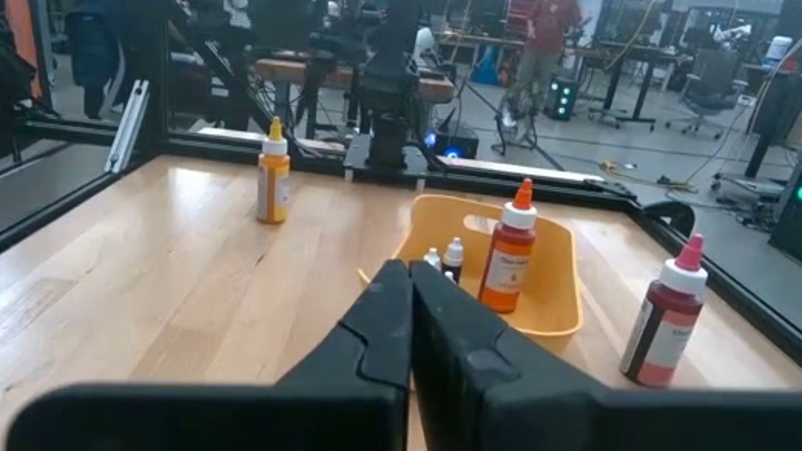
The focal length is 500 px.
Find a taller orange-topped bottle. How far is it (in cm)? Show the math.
Position in the image: (512, 241)
Edges: (492, 240), (531, 250)
Size in pixels = √((531 − 492)² + (250 − 240)²) = 40 px
True size ≈ 3.3 cm
Depth = focal length × true size ÷ size in pixels = 500 × 3.3 ÷ 40 = 41.2 cm
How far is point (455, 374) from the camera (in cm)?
6.8
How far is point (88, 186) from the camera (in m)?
0.611
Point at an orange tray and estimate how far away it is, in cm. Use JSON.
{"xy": [546, 281], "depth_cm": 43.7}
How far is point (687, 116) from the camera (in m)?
3.941
